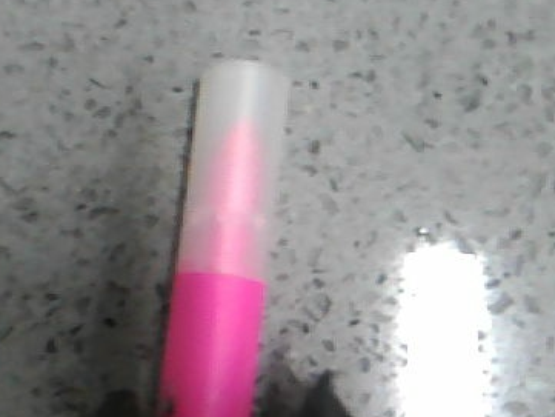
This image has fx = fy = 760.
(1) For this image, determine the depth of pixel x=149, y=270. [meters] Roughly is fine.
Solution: ~0.13 meters
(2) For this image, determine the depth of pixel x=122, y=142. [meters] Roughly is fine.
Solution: ~0.13 meters
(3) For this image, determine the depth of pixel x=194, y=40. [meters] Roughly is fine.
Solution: ~0.13 meters
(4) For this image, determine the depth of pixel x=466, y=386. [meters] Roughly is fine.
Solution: ~0.13 meters
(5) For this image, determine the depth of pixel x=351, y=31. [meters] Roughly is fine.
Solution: ~0.13 meters
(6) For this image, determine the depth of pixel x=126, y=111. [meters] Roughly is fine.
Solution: ~0.13 meters
